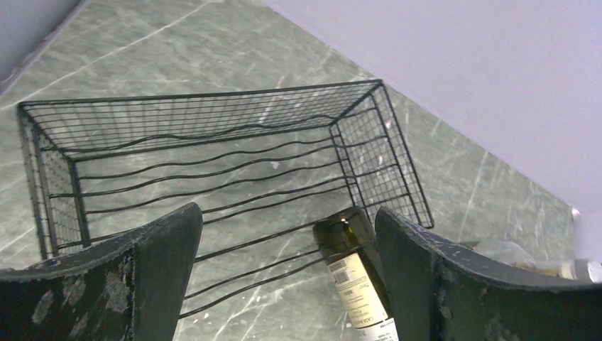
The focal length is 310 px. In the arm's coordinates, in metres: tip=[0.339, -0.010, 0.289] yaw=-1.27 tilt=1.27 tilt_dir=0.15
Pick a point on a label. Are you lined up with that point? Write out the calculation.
Label: pixel (364, 308)
Where the gripper would land if it went straight down: (198, 252)
Offset right in the picture ≈ 0.172 m
Offset up in the picture ≈ -0.061 m
Picture right, in the arm's axes = (cos(yaw), sin(yaw)) = (cos(-1.27), sin(-1.27)) = (0.296, -0.955)
Picture up, in the arm's axes = (-sin(yaw), cos(yaw)) = (0.955, 0.296)
Move = offset right × picture right + offset up × picture up = 0.172 × (0.296, -0.955) + (-0.061) × (0.955, 0.296) = (-0.007, -0.182) m
Goal = tip + move = (0.339, -0.010) + (-0.007, -0.182) = (0.332, -0.192) m
Length of the move = √((-0.007)² + (-0.182)²) = 0.182 m
Lined up (within 0.02 m)? 0.182 ≥ 0.02, so no
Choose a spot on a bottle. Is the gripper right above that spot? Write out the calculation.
Bottle: pixel (343, 234)
Where the gripper would land if it went straight down: (198, 252)
Offset right in the picture ≈ 0.148 m
Offset up in the picture ≈ 0.021 m
Picture right, in the arm's axes = (cos(yaw), sin(yaw)) = (cos(-1.27), sin(-1.27)) = (0.296, -0.955)
Picture up, in the arm's axes = (-sin(yaw), cos(yaw)) = (0.955, 0.296)
Move = offset right × picture right + offset up × picture up = 0.148 × (0.296, -0.955) + 0.021 × (0.955, 0.296) = (0.064, -0.135) m
Goal = tip + move = (0.339, -0.010) + (0.064, -0.135) = (0.403, -0.145) m
Length of the move = √(0.064² + (-0.135)²) = 0.149 m
Lined up (within 0.02 m)? 0.149 ≥ 0.02, so no
